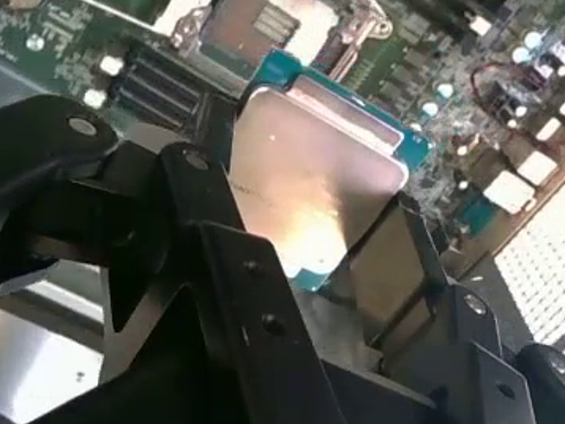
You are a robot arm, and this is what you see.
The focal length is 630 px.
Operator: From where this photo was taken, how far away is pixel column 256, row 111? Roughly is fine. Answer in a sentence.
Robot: Its depth is about 5 in.
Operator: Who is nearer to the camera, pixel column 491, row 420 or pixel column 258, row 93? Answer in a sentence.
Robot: Pixel column 491, row 420 is nearer.
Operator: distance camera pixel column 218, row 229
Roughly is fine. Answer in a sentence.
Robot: That's 4 in.
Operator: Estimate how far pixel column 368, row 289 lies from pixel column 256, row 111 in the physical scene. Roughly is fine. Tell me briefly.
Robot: About 2 in apart.
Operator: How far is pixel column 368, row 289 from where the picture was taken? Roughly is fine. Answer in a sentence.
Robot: It's about 6 in away.
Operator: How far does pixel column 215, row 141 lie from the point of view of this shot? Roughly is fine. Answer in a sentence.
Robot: It's roughly 5 in from the lens.
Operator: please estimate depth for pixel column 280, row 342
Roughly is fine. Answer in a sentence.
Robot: It's 3 in away.
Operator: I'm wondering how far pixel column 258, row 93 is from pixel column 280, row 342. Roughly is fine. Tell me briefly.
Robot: Around 3 in.
